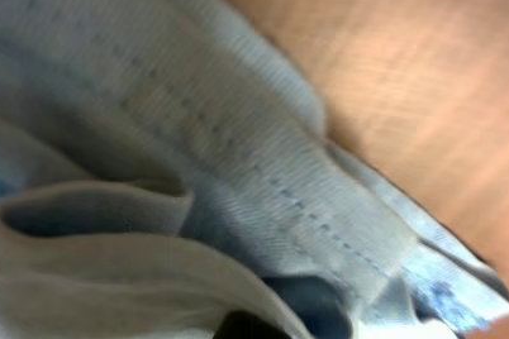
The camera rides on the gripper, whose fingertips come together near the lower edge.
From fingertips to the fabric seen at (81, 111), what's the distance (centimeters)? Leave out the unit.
6.0

